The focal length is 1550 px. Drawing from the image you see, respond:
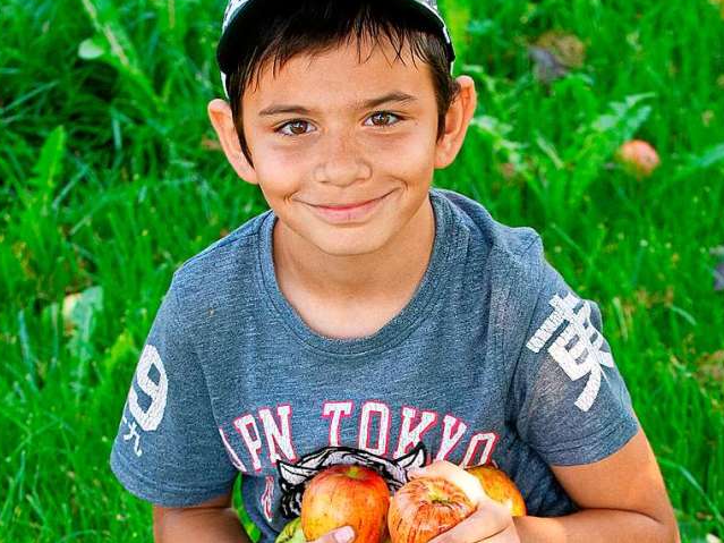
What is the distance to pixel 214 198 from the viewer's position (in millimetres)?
3962

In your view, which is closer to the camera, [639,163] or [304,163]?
[304,163]

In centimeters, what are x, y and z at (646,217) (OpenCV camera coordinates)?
(69, -13, 378)

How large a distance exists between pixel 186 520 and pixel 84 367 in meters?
1.05

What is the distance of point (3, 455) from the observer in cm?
325

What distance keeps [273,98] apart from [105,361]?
1402 mm

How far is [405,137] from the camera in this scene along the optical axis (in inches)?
83.9

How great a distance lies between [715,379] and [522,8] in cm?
167

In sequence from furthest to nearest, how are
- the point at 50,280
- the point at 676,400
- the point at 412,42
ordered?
the point at 50,280
the point at 676,400
the point at 412,42

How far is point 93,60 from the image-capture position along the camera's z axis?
4442 mm

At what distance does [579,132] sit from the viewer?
12.7 ft

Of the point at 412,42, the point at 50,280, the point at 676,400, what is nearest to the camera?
the point at 412,42

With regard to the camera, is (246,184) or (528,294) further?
(246,184)

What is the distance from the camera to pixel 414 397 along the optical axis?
87.3 inches

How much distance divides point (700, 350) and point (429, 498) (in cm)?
157

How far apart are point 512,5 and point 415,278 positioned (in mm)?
2429

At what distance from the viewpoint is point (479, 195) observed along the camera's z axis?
3.90 meters

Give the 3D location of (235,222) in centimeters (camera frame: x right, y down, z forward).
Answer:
(-32, -12, 391)

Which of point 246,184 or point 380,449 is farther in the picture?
point 246,184

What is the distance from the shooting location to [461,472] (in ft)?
6.56

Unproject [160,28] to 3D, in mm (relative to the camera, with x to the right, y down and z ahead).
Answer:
(-561, -674, 4322)

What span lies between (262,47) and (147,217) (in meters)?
1.88

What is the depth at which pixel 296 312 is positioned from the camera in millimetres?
2268
